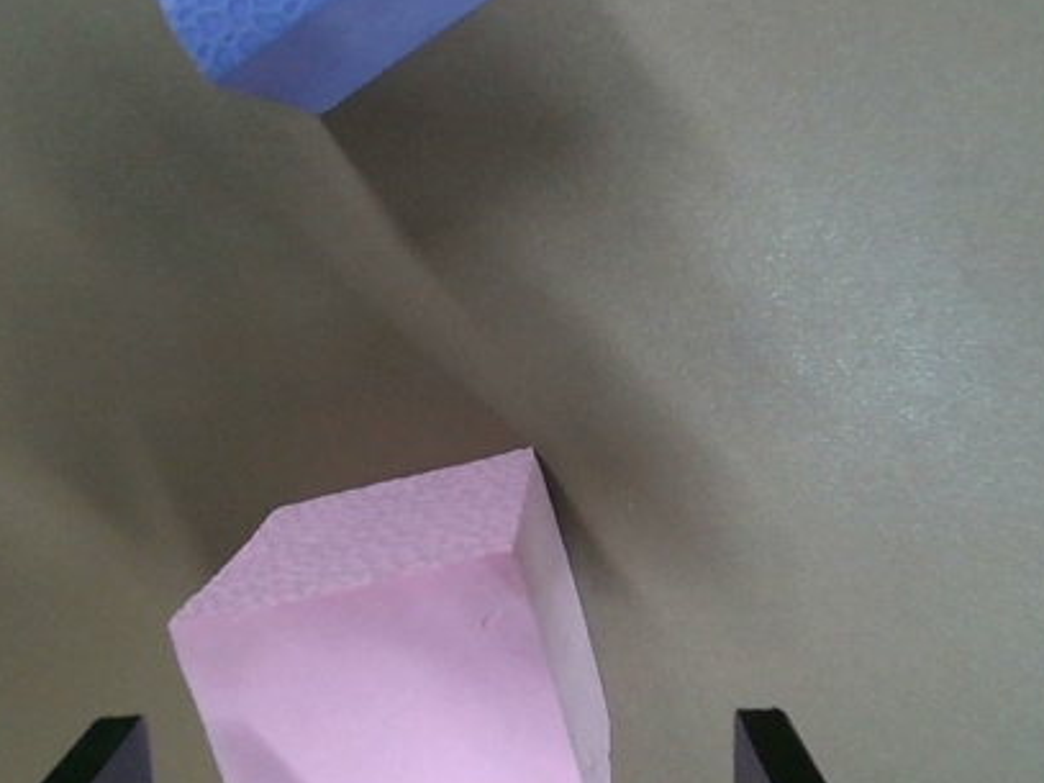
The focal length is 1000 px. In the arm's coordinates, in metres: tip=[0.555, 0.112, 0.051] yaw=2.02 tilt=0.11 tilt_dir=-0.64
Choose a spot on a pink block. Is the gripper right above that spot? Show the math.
Pink block: at (409, 743)
Spot straight below the gripper: (446, 725)
Error right in the picture: about -0.005 m
Error up in the picture: about 0.002 m
Picture right, in the arm's axes = (cos(yaw), sin(yaw)) = (cos(2.02), sin(2.02)) = (-0.434, 0.901)
Picture up, in the arm's axes = (-sin(yaw), cos(yaw)) = (-0.901, -0.434)
Move = error right * picture right + error up * picture up = -0.005 * (-0.434, 0.901) + 0.002 * (-0.901, -0.434) = (0.000, -0.005) m
Goal = tip + move = (0.555, 0.112) + (0.000, -0.005) = (0.555, 0.107) m
Distance to move = sqrt(0.000^2 + (-0.005)^2) = 0.005 m
Lined up (within 0.02 m)? 0.005 < 0.02, so yes
